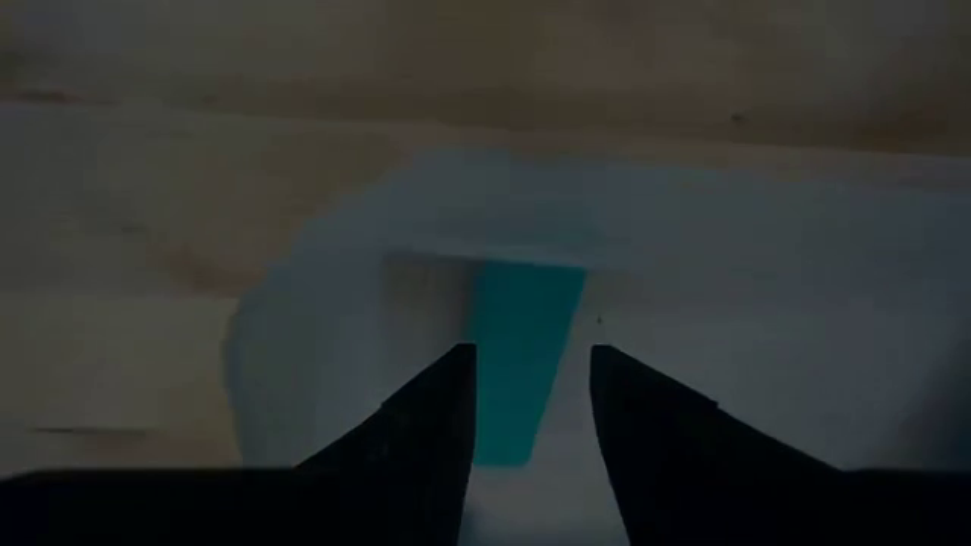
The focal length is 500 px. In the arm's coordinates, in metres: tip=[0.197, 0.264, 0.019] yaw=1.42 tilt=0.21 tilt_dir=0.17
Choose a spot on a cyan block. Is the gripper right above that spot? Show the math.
Cyan block: pixel (519, 360)
Where the gripper would land: (524, 301)
Offset right in the image ≈ -0.001 m
Offset up in the image ≈ -0.019 m
Image right, in the arm's axes = (cos(yaw), sin(yaw)) = (cos(1.42), sin(1.42)) = (0.150, 0.989)
Image up, in the arm's axes = (-sin(yaw), cos(yaw)) = (-0.989, 0.150)
Move = offset right × image right + offset up × image up = -0.001 × (0.150, 0.989) + (-0.019) × (-0.989, 0.150) = (0.019, -0.004) m
Target = tip + move = (0.197, 0.264) + (0.019, -0.004) = (0.216, 0.260) m
Length of the move = √(0.019² + (-0.004)²) = 0.019 m
Lined up (within 0.02 m)? 0.019 < 0.02, so yes
